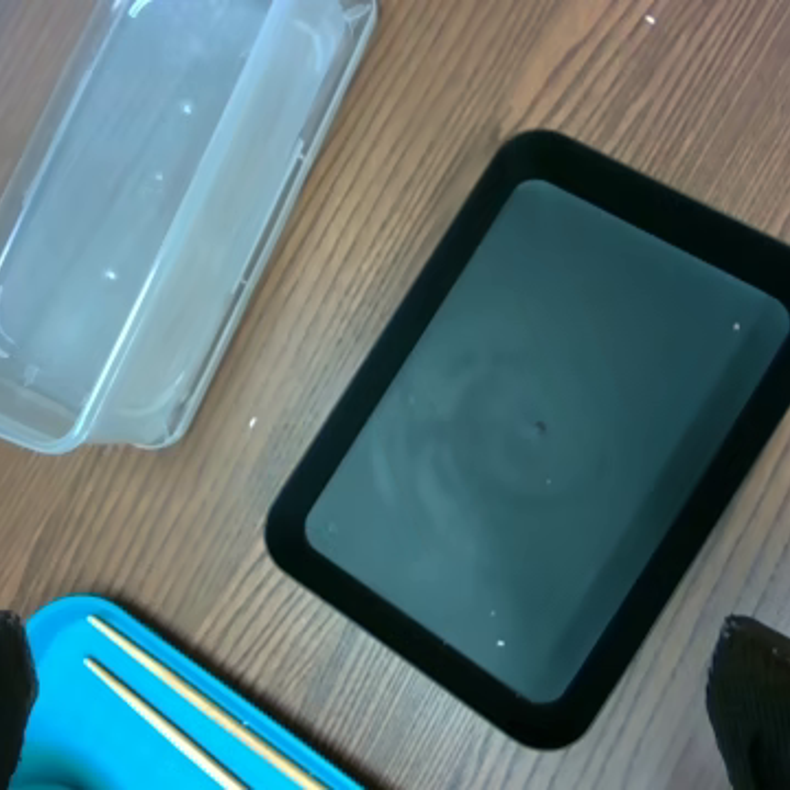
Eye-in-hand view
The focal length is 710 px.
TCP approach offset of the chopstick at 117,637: 24.5 cm
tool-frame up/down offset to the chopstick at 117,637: Down by 23.2 cm
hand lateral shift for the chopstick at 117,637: Left by 14.8 cm
